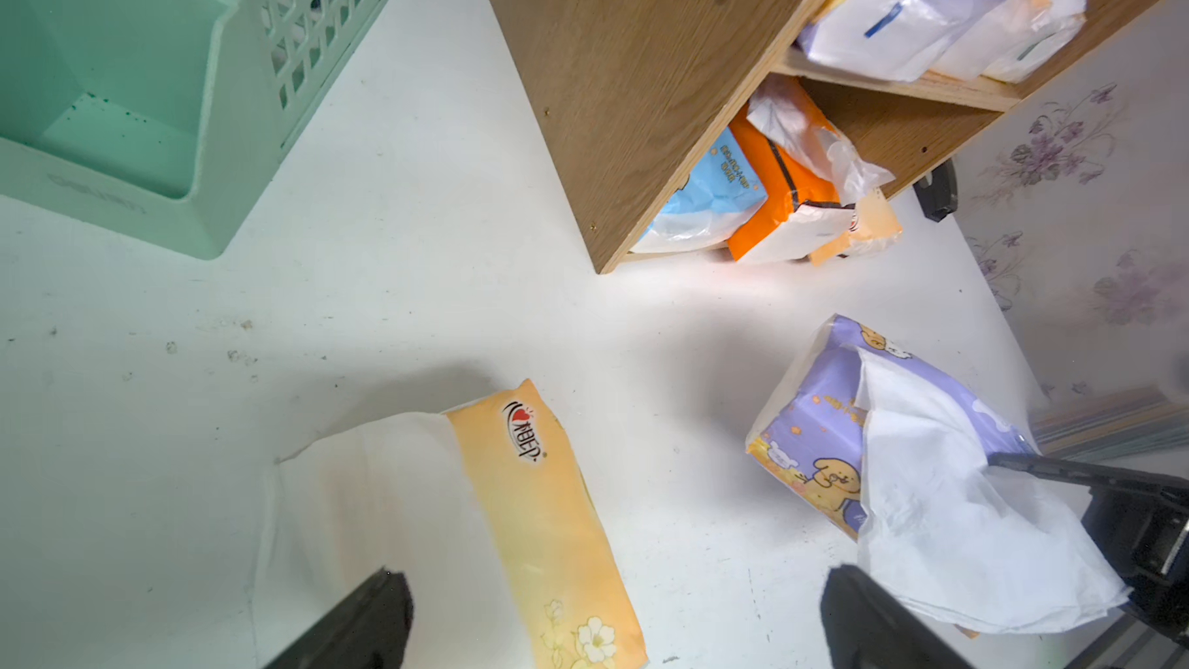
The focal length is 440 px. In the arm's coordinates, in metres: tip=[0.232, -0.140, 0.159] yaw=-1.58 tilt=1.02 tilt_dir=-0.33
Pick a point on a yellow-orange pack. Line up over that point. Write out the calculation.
Yellow-orange pack: pixel (543, 516)
Where the gripper would land: (511, 585)
Error right in the picture: about 0.013 m
Error up in the picture: about 0.025 m
Picture right, in the arm's axes = (cos(yaw), sin(yaw)) = (cos(-1.58), sin(-1.58)) = (-0.009, -1.000)
Picture up, in the arm's axes = (-sin(yaw), cos(yaw)) = (1.000, -0.009)
Move = error right * picture right + error up * picture up = 0.013 * (-0.009, -1.000) + 0.025 * (1.000, -0.009) = (0.025, -0.013) m
Goal = tip + move = (0.232, -0.140) + (0.025, -0.013) = (0.257, -0.153) m
Distance to move = sqrt(0.025^2 + (-0.013)^2) = 0.028 m
Lined up before moving (within 0.02 m)? 0.028 >= 0.02, so no
